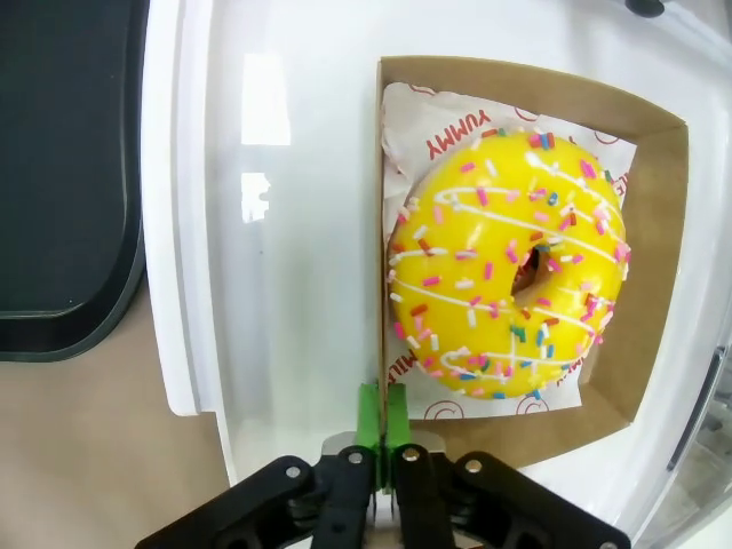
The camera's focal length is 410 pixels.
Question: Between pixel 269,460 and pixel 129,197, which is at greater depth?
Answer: Pixel 269,460 is the farther one.

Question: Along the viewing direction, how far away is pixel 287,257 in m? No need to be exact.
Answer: It's 0.13 m away.

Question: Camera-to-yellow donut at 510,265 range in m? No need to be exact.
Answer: The camera is 0.11 m from the yellow donut at 510,265.

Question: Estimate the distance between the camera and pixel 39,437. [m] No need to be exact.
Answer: It's roughly 0.14 m from the lens.

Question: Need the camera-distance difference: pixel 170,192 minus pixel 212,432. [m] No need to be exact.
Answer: Close to -0.05 m.

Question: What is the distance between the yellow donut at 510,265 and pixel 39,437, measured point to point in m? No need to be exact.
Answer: Straight line: 0.22 m.

